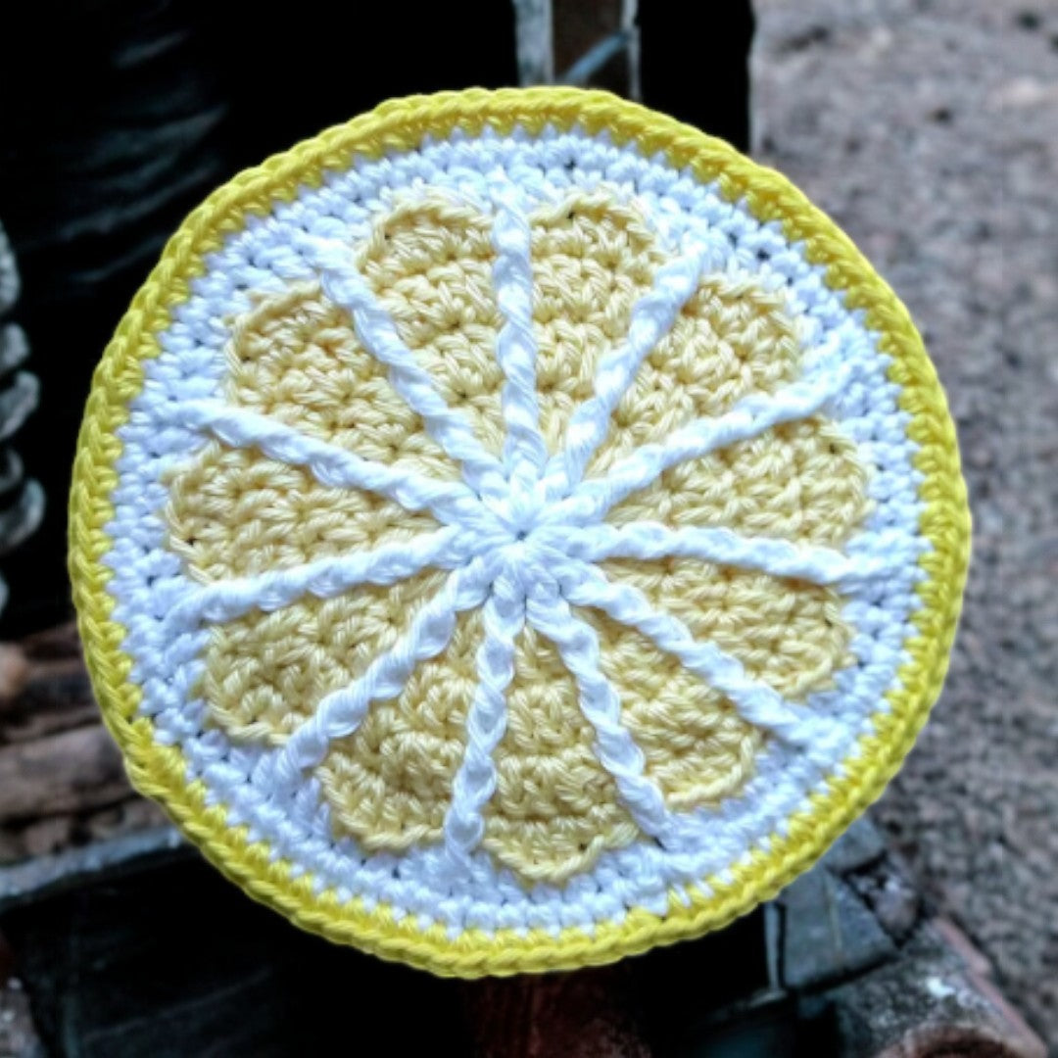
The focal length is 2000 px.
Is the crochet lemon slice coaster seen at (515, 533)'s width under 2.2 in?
No
